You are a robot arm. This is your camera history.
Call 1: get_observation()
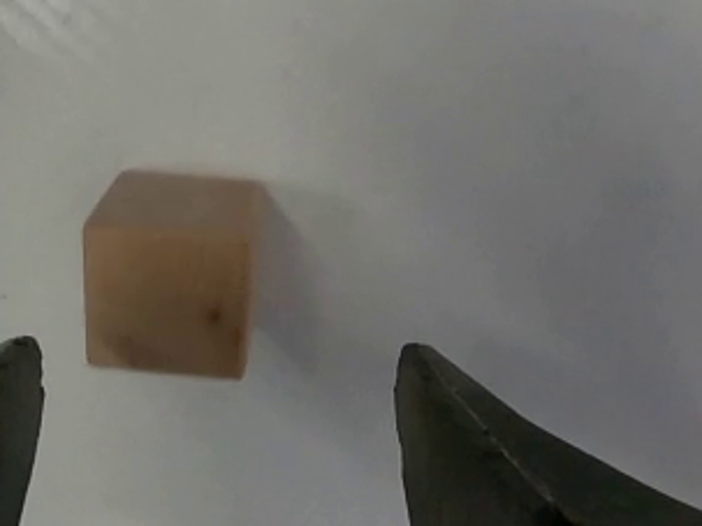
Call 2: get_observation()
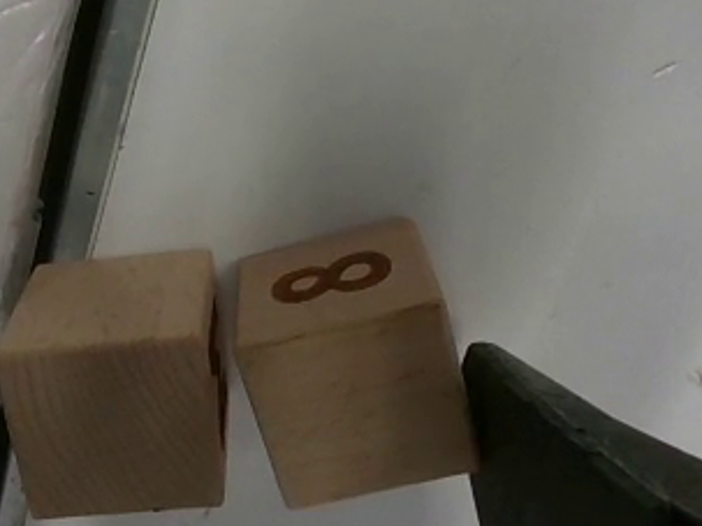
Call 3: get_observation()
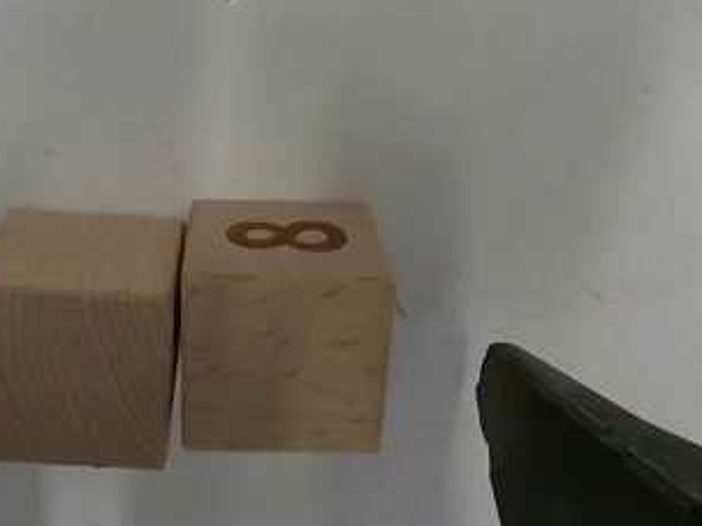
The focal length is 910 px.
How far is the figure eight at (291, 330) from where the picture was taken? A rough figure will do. I'd estimate 127 millimetres.
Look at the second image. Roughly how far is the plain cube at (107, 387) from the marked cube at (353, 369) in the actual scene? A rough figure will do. They're about 34 millimetres apart.
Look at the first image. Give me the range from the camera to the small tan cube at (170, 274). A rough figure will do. Around 161 millimetres.
